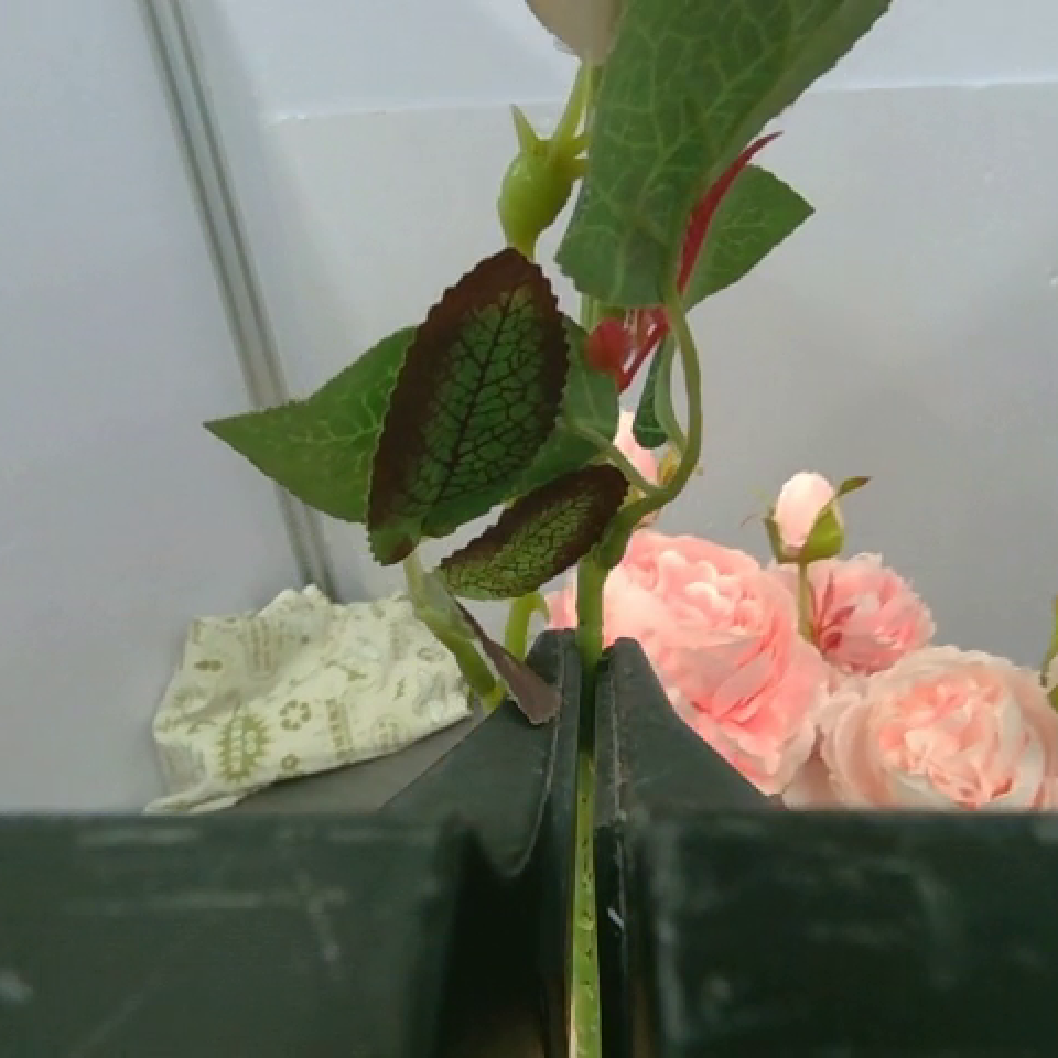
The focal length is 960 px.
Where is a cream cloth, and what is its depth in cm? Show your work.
Pixel: (320, 684)
Edge pixels: (261, 612), (313, 771)
Apparent span = √((313 - 261)² + (771 - 612)²) = 167 px
True span ≈ 17.5 cm
Depth = focal length · true span / apparent span = 960 · 17.5 / 167 = 100.6 cm
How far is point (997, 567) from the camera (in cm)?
73.8
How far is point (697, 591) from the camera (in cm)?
23.0
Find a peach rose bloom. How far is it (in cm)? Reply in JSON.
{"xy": [695, 600], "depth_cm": 22.7}
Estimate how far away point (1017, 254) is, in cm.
63.4
